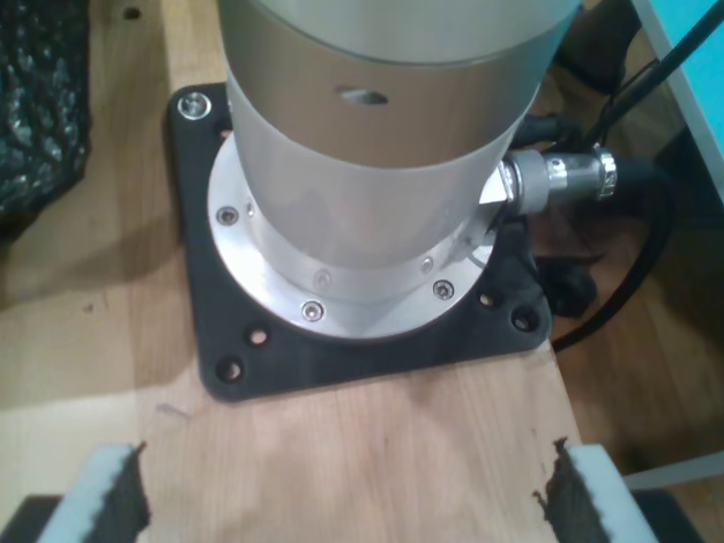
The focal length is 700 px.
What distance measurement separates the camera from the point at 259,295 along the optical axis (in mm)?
277

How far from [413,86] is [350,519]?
17.3 cm

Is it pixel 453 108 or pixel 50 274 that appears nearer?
pixel 453 108

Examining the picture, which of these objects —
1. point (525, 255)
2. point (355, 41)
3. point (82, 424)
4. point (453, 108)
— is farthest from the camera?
point (525, 255)

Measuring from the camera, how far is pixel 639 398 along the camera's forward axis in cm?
106.1

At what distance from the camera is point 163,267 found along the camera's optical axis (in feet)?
0.966

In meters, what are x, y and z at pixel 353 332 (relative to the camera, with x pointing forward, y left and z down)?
(0.275, 0.003, 0.024)

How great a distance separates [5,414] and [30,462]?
0.070 ft

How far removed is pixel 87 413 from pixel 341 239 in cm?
12.3

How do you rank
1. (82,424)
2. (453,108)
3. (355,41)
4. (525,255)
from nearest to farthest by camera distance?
(355,41)
(453,108)
(82,424)
(525,255)

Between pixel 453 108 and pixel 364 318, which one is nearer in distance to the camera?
pixel 453 108

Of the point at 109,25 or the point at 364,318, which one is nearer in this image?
the point at 364,318

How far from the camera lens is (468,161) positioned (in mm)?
194

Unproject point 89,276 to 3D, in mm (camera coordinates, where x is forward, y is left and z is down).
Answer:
(290, 111, 2)

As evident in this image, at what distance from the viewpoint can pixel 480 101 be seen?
0.550ft

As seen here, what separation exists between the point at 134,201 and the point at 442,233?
139mm

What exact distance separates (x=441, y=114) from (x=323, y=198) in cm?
5.2

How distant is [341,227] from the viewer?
0.222 metres

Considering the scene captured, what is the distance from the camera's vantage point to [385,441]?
27.6 cm

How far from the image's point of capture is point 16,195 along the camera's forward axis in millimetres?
200

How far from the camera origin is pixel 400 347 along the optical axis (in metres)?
0.286

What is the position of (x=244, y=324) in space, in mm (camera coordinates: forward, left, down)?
(283, 47, 21)

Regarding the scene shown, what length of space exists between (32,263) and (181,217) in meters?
0.062
